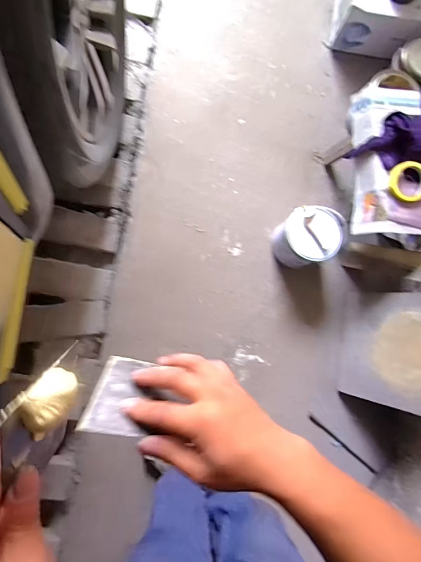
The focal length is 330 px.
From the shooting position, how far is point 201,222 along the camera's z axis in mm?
1050

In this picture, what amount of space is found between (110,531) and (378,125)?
4.470ft

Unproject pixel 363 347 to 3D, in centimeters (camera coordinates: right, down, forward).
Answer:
(45.9, 19.8, 99.4)

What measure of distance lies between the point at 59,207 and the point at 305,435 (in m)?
1.023

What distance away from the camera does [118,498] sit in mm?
1006

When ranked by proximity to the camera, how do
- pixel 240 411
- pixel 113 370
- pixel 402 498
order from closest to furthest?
1. pixel 240 411
2. pixel 113 370
3. pixel 402 498

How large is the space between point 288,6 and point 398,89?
1.775ft

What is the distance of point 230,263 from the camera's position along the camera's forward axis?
1046 millimetres

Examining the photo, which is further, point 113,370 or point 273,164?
point 273,164

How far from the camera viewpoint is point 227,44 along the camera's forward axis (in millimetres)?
1124

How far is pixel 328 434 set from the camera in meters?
1.024

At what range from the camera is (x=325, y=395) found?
1.040 m

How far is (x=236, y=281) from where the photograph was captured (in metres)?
1.040

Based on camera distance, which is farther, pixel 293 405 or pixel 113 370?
pixel 293 405

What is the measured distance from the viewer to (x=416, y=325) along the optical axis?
0.833 metres

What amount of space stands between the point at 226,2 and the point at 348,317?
1209mm

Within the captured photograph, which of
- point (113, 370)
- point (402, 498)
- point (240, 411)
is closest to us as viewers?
point (240, 411)

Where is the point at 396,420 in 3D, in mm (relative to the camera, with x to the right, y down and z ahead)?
(573, 428, 1022)

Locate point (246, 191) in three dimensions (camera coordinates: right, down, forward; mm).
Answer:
(116, -288, 1074)

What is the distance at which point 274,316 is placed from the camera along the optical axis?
103.9 cm

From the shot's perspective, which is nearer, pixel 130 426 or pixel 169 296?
pixel 130 426

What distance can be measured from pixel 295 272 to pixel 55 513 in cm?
104.6

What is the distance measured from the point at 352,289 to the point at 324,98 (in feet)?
2.164
